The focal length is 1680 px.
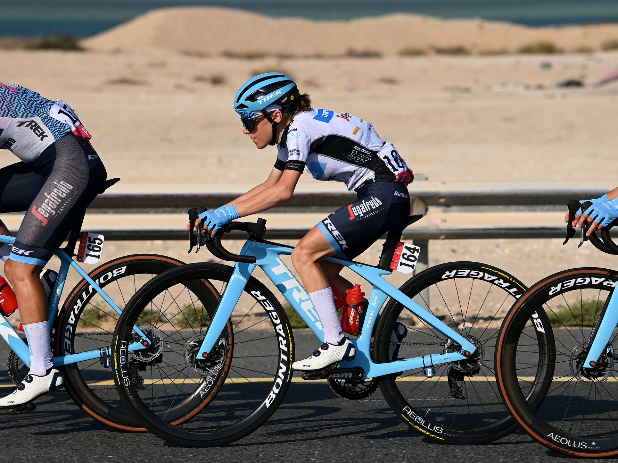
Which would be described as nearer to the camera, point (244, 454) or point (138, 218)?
point (244, 454)

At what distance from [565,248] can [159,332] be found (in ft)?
38.5

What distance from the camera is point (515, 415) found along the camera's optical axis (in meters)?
8.49

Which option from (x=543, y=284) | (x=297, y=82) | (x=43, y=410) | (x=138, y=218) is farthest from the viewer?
(x=297, y=82)

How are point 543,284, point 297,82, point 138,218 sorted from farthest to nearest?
1. point 297,82
2. point 138,218
3. point 543,284

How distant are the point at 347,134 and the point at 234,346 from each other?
320 centimetres

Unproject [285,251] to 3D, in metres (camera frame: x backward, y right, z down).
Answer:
(-9.02, -0.13, 0.11)

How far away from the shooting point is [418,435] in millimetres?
9318

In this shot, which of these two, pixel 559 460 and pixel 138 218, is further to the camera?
pixel 138 218

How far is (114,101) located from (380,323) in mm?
53114

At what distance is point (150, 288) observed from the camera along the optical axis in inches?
340

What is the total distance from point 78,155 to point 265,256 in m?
1.19

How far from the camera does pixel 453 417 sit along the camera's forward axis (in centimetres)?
930

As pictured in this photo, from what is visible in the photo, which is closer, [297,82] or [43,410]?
[43,410]

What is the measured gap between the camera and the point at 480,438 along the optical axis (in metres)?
8.90

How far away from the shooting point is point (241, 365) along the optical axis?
11736 mm

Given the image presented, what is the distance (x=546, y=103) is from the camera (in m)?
56.6

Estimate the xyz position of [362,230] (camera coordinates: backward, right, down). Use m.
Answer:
(-8.91, 0.29, 0.00)

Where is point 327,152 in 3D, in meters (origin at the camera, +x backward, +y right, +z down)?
(-8.94, 0.10, -0.42)

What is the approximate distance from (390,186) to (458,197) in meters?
5.08

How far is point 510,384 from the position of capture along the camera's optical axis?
8.53 metres

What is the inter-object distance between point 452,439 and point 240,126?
41.6 m

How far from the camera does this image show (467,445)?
8958 mm
